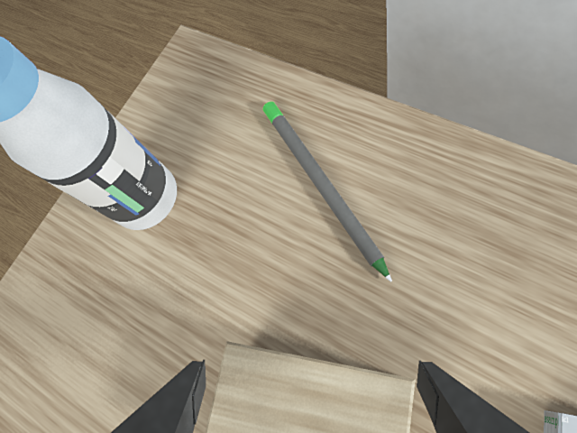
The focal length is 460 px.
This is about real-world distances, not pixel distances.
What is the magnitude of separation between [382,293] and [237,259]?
0.081 meters

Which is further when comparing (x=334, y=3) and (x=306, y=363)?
(x=334, y=3)

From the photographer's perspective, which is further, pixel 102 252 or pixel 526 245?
pixel 102 252

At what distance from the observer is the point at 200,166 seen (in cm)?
28.2

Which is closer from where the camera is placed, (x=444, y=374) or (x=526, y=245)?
(x=444, y=374)

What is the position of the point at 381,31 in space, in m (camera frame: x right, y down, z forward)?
(0.277, -0.550, 1.372)

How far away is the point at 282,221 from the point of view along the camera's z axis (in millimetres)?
259

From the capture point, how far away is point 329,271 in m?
0.244

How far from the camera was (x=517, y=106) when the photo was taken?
748 mm

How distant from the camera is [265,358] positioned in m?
0.198

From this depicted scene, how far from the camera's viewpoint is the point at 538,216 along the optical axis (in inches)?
9.12

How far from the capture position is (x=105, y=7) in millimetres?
1648

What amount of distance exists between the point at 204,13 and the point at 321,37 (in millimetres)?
423

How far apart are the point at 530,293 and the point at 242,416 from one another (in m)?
0.145

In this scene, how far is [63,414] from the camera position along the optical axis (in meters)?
0.247

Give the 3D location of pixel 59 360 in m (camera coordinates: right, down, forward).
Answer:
(-0.128, 0.080, 0.258)

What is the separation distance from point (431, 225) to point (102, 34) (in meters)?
1.669
